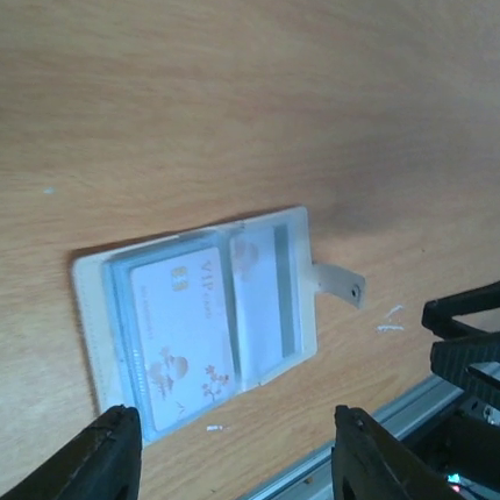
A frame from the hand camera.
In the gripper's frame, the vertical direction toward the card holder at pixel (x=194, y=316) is down.
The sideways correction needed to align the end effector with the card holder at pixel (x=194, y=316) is 2.3 cm left.
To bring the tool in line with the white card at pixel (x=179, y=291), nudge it left.
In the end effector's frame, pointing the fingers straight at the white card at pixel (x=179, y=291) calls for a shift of 3.0 cm left and 3.7 cm down.
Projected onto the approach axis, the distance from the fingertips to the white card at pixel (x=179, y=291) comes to 12.9 cm.
